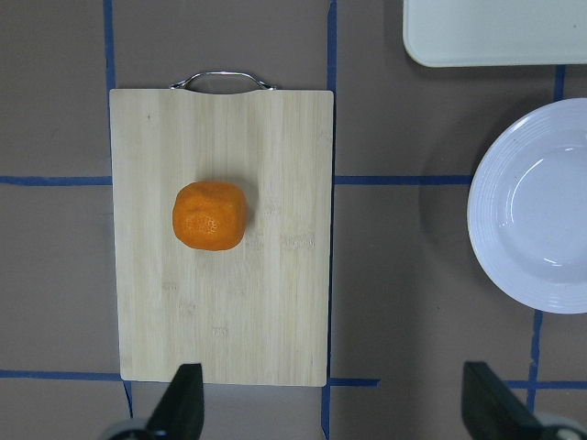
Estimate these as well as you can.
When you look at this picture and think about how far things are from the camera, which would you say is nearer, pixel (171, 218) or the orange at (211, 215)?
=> orange at (211, 215)
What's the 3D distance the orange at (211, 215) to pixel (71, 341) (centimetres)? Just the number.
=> 26.0
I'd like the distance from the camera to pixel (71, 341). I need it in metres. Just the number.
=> 0.509
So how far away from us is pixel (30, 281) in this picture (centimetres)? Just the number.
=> 50.0
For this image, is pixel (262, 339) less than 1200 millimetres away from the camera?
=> Yes.
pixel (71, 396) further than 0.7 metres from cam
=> No.
